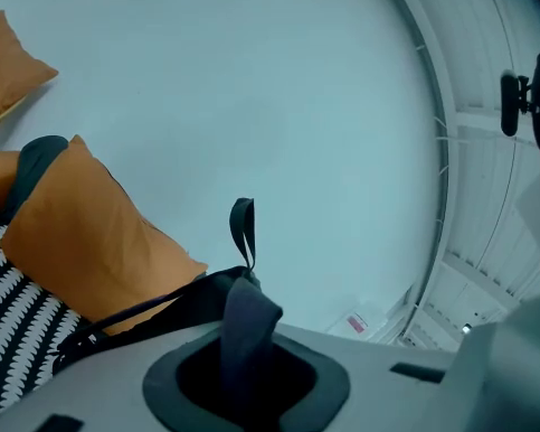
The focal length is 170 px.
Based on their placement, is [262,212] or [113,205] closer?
[113,205]

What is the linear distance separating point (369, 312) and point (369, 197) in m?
1.02

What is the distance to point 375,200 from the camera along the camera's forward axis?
1.03m

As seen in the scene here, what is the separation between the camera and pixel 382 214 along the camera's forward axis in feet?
3.67

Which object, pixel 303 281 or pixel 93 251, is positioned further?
pixel 303 281

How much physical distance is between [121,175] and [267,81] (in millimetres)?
609

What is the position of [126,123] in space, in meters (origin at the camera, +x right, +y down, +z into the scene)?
(-0.426, -0.310, 0.387)

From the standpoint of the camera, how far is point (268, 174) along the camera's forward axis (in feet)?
2.18

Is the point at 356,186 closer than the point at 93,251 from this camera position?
No

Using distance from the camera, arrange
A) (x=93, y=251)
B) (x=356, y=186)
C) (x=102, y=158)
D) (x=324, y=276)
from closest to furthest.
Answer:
(x=93, y=251)
(x=102, y=158)
(x=356, y=186)
(x=324, y=276)

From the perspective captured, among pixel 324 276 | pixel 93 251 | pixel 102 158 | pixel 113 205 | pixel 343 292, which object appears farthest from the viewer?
pixel 343 292

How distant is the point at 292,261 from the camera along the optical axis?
0.86 metres

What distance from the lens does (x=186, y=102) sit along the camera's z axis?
0.46m

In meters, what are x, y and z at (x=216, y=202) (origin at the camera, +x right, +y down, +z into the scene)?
(-0.194, -0.054, 0.598)

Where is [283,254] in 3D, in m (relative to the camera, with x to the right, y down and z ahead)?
(0.068, 0.187, 0.818)

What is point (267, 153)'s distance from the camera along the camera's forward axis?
0.64 metres

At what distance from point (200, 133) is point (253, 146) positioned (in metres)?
0.19

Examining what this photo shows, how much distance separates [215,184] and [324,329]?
153.4 cm

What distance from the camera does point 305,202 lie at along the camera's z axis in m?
0.79

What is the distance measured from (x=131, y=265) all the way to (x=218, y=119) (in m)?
0.52

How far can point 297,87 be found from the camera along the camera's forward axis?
2.019 ft

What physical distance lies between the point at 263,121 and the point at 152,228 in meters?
0.53

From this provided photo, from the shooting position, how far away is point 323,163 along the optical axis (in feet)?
2.54
